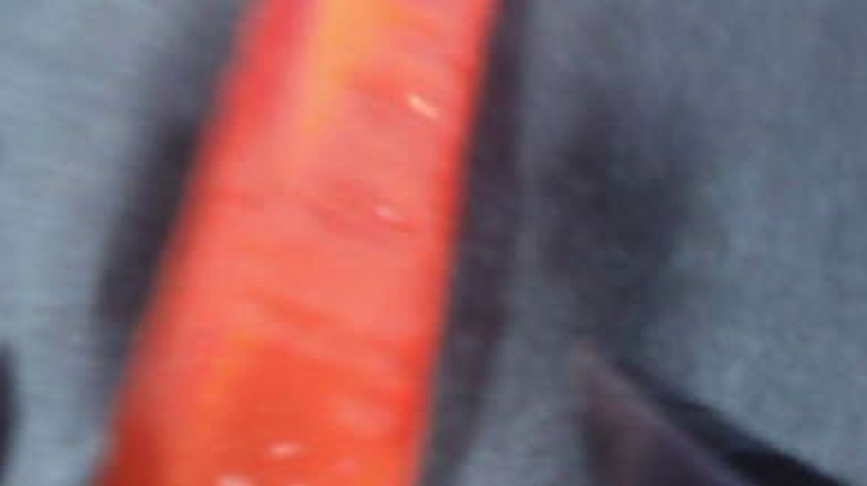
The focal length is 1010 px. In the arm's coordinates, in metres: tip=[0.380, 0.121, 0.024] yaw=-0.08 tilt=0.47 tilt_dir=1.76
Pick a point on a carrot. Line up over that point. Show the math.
Carrot: pixel (314, 225)
Going straight down, the gripper lands at: (299, 370)
Gap right in the picture ~ 0.005 m
Gap up in the picture ~ 0.018 m
Picture right, in the arm's axes = (cos(yaw), sin(yaw)) = (cos(-0.08), sin(-0.08)) = (0.997, -0.080)
Picture up, in the arm's axes = (-sin(yaw), cos(yaw)) = (0.080, 0.997)
Move = gap right * picture right + gap up * picture up = 0.005 * (0.997, -0.080) + 0.018 * (0.080, 0.997) = (0.006, 0.018) m
Target = tip + move = (0.380, 0.121) + (0.006, 0.018) = (0.386, 0.139) m
Distance to move = sqrt(0.006**2 + 0.018**2) = 0.019 m
Lined up already (within 0.02 m)? 0.019 < 0.02, so yes
